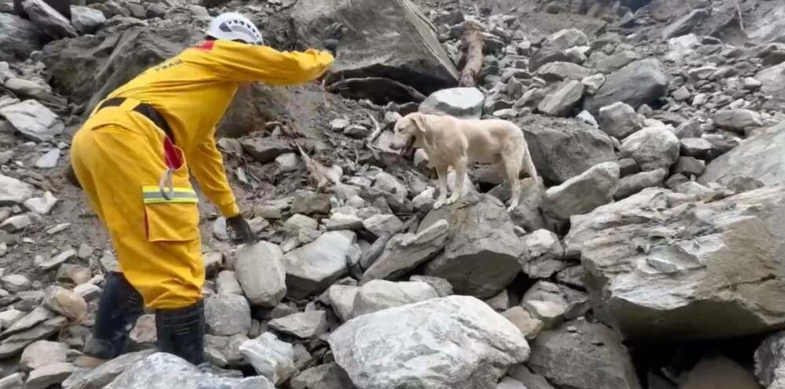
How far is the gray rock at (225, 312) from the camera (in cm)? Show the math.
Endpoints: (204, 314), (251, 314)
True span: about 29.8 cm
Span in the image = 251 - 204 = 47 px
Focal length: about 650 px
Depth = focal length * true span / span in the image = 650 * 29.8 / 47 = 412.1 cm
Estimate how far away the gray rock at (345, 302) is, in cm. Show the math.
Endpoints: (343, 285), (343, 321)
True span: about 24.3 cm
Span in the image = 321 - 285 = 36 px
Depth = focal length * true span / span in the image = 650 * 24.3 / 36 = 438.8 cm
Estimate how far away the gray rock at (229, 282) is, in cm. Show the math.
Endpoints: (215, 289), (241, 289)
True span: about 18.6 cm
Span in the image = 241 - 215 = 26 px
Depth = focal length * true span / span in the image = 650 * 18.6 / 26 = 465.0 cm
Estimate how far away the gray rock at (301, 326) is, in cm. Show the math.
Endpoints: (268, 326), (326, 318)
True span: about 38.3 cm
Span in the image = sqrt((326 - 268)^2 + (326 - 318)^2) = 59 px
Depth = focal length * true span / span in the image = 650 * 38.3 / 59 = 421.9 cm
